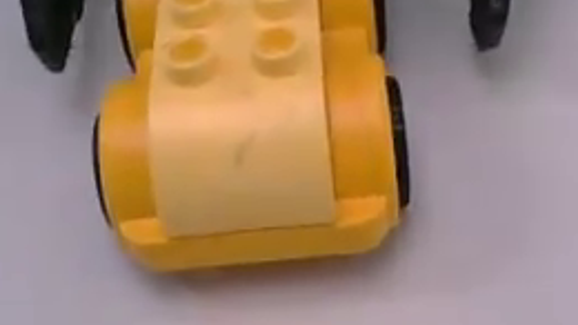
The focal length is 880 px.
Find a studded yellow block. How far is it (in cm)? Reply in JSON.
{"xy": [252, 145], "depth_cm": 15.4}
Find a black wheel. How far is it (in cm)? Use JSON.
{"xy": [396, 94], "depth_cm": 17.0}
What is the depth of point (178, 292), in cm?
17.9
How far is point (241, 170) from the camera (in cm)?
15.5
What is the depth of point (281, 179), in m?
0.155
